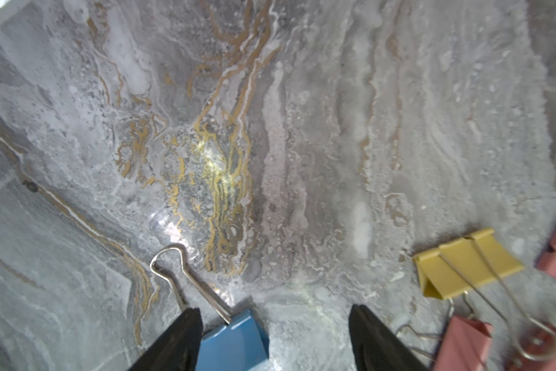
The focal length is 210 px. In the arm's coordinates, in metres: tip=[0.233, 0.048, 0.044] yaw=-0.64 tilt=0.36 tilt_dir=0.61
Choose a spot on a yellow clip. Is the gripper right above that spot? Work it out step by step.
Yellow clip: pixel (443, 284)
Where the gripper would land: (269, 276)
Gap right in the picture ≈ 0.098 m
Gap up in the picture ≈ -0.001 m
Picture right, in the arm's axes = (cos(yaw), sin(yaw)) = (cos(-0.64), sin(-0.64)) = (0.802, -0.597)
Picture up, in the arm's axes = (-sin(yaw), cos(yaw)) = (0.597, 0.802)
Move = gap right · picture right + gap up · picture up = 0.098 · (0.802, -0.597) + (-0.001) · (0.597, 0.802) = (0.078, -0.059) m
Goal = tip + move = (0.233, 0.048) + (0.078, -0.059) = (0.311, -0.011) m
Distance to move = √(0.078² + (-0.059)²) = 0.098 m
Lined up (within 0.02 m)? 0.098 ≥ 0.02, so no
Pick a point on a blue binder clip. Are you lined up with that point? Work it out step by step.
Blue binder clip: pixel (233, 351)
Where the gripper would land: (269, 276)
Gap right in the picture ≈ -0.021 m
Gap up in the picture ≈ -0.034 m
Picture right, in the arm's axes = (cos(yaw), sin(yaw)) = (cos(-0.64), sin(-0.64)) = (0.802, -0.597)
Picture up, in the arm's axes = (-sin(yaw), cos(yaw)) = (0.597, 0.802)
Move = gap right · picture right + gap up · picture up = -0.021 · (0.802, -0.597) + (-0.034) · (0.597, 0.802) = (-0.037, -0.015) m
Goal = tip + move = (0.233, 0.048) + (-0.037, -0.015) = (0.196, 0.033) m
Distance to move = √((-0.037)² + (-0.015)²) = 0.040 m
Lined up (within 0.02 m)? 0.040 ≥ 0.02, so no
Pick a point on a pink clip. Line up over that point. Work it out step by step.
Pink clip: pixel (466, 340)
Where the gripper would land: (269, 276)
Gap right in the picture ≈ 0.123 m
Gap up in the picture ≈ -0.039 m
Picture right, in the arm's axes = (cos(yaw), sin(yaw)) = (cos(-0.64), sin(-0.64)) = (0.802, -0.597)
Picture up, in the arm's axes = (-sin(yaw), cos(yaw)) = (0.597, 0.802)
Move = gap right · picture right + gap up · picture up = 0.123 · (0.802, -0.597) + (-0.039) · (0.597, 0.802) = (0.075, -0.105) m
Goal = tip + move = (0.233, 0.048) + (0.075, -0.105) = (0.308, -0.057) m
Distance to move = √(0.075² + (-0.105)²) = 0.129 m
Lined up before the move (within 0.02 m)? 0.129 ≥ 0.02, so no
